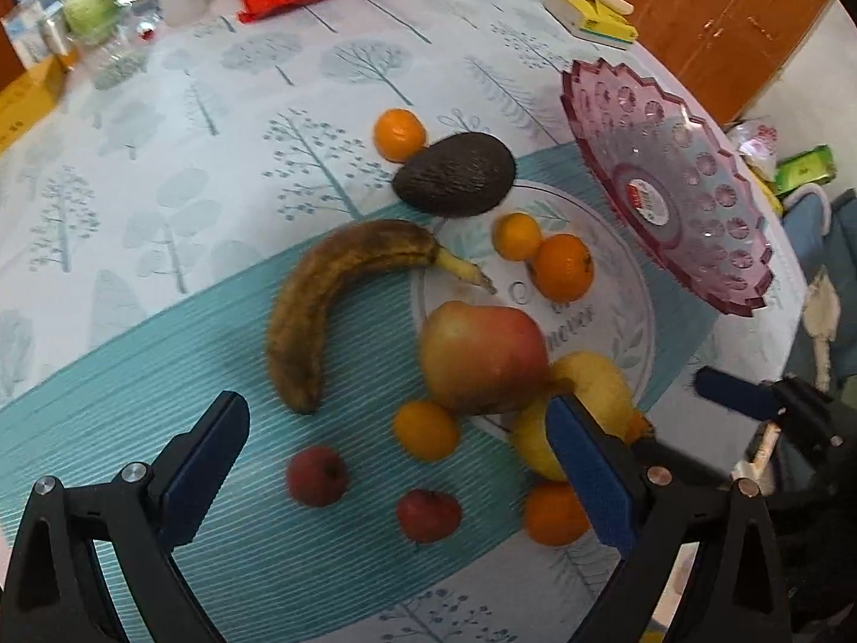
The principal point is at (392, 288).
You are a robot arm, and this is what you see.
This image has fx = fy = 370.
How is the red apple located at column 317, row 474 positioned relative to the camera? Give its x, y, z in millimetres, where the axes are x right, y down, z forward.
(-37, 88, 161)
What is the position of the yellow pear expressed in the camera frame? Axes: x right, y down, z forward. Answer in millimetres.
(99, 41, 163)
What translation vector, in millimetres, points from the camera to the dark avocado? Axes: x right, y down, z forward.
(43, -72, 214)
